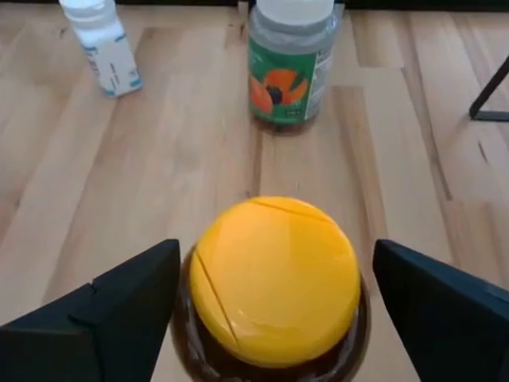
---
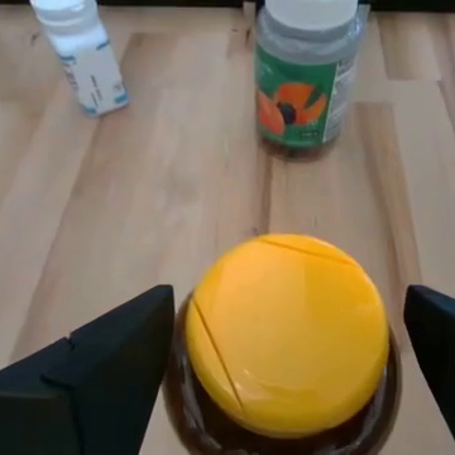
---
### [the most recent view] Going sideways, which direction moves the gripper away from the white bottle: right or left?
right

